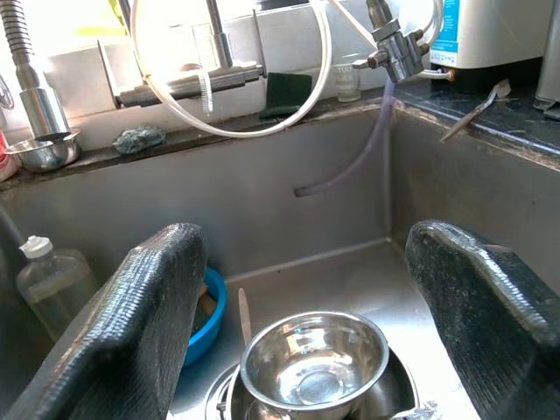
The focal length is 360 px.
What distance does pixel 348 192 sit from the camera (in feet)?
1.693

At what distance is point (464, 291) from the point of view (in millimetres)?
73

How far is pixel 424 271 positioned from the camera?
0.092 metres

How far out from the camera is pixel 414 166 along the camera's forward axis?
438mm

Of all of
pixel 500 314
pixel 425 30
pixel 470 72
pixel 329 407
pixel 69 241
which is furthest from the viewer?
pixel 69 241

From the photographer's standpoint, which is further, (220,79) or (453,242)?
(220,79)

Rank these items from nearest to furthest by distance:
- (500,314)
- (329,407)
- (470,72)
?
(500,314), (329,407), (470,72)

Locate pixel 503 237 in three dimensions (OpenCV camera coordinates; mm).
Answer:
(196, 26, 308)

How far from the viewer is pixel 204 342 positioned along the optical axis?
41.1 cm

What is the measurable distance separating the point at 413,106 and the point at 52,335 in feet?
1.781

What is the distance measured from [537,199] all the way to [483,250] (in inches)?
9.73

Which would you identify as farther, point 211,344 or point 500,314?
point 211,344

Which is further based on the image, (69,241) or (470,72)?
(69,241)

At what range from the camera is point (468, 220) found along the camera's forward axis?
0.352m

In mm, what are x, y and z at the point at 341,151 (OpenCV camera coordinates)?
(82, -79, 487)

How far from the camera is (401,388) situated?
338 mm

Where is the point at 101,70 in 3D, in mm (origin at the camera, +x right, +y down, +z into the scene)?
(-231, -176, 440)

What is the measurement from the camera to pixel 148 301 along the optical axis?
0.203 ft

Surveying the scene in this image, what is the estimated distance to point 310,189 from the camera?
50.0 cm

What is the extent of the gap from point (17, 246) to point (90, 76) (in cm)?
23.4

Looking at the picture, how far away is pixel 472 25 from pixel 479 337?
414 mm

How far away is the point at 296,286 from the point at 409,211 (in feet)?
0.626

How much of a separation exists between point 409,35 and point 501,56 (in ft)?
0.448
